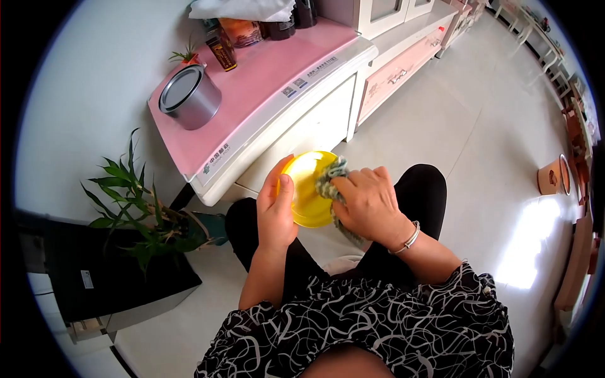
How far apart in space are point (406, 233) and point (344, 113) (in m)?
0.390

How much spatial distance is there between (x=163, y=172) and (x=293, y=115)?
687mm

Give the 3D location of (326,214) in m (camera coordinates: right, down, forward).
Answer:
(0.025, 0.040, 0.309)

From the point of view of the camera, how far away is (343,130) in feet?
2.087

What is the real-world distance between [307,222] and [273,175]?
9.4 cm

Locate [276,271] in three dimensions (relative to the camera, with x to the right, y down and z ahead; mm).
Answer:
(-54, 125, 275)

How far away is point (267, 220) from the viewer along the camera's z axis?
243mm

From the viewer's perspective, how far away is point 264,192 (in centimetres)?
25.4

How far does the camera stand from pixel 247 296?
11.27 inches

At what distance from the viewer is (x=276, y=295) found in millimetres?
291

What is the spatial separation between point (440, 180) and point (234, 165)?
0.382m

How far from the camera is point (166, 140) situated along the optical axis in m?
0.285

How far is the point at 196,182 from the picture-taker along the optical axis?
26.9 cm

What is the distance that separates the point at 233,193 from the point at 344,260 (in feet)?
1.188

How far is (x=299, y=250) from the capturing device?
0.436 meters

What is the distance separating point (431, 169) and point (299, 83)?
0.992 feet

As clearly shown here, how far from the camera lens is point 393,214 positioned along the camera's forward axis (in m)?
0.238

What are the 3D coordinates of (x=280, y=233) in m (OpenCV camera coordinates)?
(-0.041, 0.057, 0.247)
